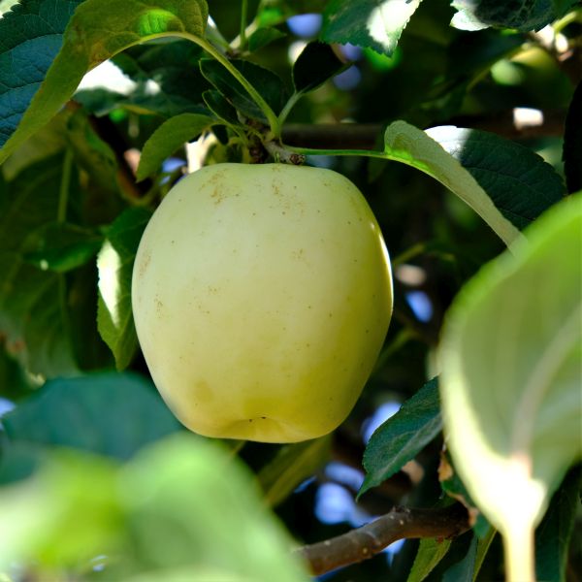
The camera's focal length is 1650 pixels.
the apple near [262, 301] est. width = 72 millimetres.
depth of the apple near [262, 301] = 444 millimetres.
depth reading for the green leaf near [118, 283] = 544 millimetres.
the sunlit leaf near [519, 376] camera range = 349 millimetres.
